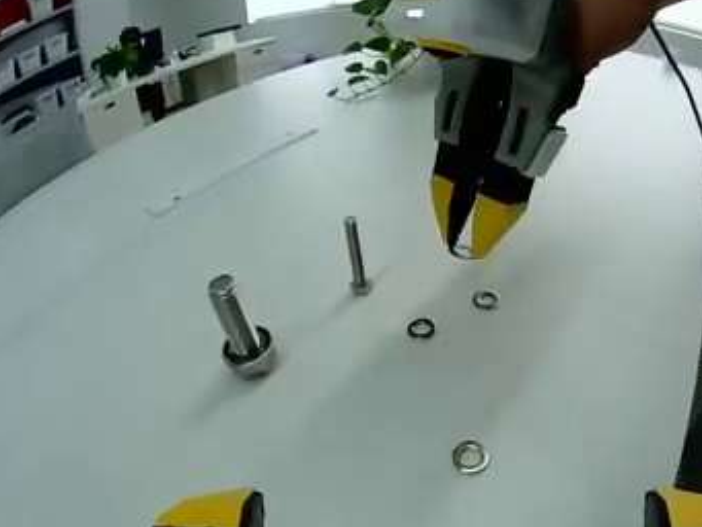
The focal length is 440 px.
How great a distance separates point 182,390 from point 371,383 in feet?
0.434

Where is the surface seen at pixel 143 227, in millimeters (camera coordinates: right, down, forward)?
(-263, -50, 503)

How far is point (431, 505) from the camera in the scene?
18.5 cm

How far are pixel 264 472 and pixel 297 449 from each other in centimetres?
2.3

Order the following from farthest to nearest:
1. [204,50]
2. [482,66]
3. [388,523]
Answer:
[204,50] → [482,66] → [388,523]

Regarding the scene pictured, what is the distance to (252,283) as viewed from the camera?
1.191 feet

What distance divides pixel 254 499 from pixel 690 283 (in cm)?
35.8

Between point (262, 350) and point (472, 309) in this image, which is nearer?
point (262, 350)

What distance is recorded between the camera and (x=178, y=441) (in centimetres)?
24.0

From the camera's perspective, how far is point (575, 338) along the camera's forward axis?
0.843 ft

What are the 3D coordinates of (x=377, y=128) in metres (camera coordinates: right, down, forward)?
(0.036, -0.212, 0.662)

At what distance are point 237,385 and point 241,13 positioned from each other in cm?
466.5

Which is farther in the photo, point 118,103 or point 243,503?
point 118,103

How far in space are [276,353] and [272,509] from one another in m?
0.114

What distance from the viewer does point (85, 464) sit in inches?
9.11

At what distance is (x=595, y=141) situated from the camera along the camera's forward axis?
1.811ft

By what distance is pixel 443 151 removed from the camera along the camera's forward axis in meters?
0.267

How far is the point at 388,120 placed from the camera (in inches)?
27.31

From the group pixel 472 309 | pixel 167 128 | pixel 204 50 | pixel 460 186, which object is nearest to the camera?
pixel 460 186

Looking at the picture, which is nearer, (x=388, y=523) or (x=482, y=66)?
(x=388, y=523)

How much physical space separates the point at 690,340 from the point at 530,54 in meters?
0.225

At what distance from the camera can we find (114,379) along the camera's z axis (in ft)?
0.962

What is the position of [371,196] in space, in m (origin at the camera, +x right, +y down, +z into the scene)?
(0.021, -0.071, 0.463)
